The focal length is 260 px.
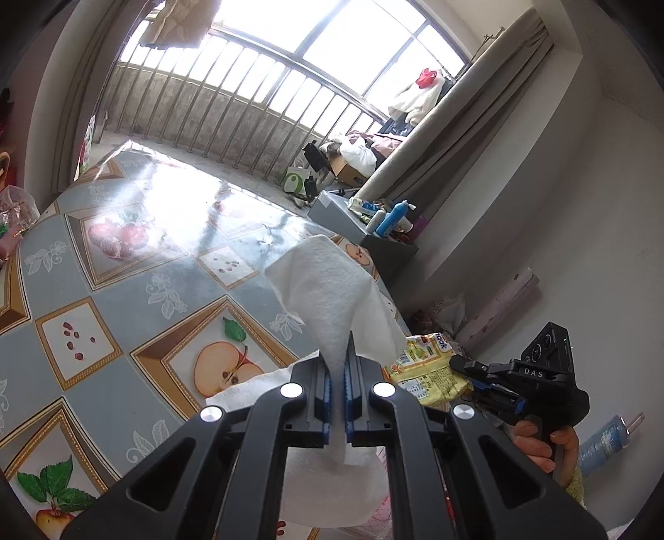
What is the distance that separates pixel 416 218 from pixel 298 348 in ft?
4.017

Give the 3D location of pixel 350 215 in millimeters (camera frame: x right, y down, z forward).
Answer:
(81, -279, 1081)

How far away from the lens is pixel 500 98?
998 millimetres

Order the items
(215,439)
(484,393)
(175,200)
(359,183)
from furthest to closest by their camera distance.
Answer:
(359,183) > (175,200) > (484,393) > (215,439)

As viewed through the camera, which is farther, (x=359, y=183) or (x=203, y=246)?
(x=359, y=183)

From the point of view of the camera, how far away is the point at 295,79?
156.9 cm

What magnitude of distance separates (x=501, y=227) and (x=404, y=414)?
5.498ft

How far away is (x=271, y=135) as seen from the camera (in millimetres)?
1860

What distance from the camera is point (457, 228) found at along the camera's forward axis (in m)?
1.322

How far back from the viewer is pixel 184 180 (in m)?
0.397

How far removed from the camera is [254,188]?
1807 mm

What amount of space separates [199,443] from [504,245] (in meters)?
1.898

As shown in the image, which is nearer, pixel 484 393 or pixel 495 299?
pixel 484 393

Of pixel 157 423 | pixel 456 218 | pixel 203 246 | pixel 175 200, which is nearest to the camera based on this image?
pixel 157 423

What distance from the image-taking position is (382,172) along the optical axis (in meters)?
1.319

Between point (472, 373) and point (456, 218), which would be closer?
point (472, 373)

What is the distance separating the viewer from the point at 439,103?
106.8 cm

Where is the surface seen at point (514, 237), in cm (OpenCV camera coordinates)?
(130.1, -30.2, 145.8)

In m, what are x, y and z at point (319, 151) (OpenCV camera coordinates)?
(-0.084, -0.896, 1.627)

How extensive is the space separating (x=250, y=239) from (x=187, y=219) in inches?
4.06

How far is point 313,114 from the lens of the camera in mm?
1838

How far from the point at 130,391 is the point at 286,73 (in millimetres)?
2211

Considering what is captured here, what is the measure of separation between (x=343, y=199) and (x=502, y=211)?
0.948m
